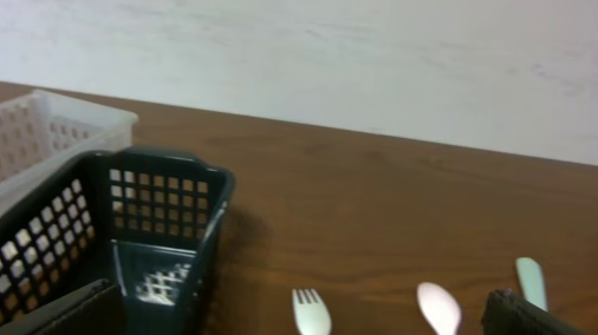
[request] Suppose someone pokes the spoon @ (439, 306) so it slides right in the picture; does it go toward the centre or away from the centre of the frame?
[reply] away from the centre
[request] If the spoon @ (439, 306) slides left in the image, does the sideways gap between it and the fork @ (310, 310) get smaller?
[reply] yes
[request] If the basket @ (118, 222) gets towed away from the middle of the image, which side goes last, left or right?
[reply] right
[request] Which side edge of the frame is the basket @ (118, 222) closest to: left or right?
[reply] left
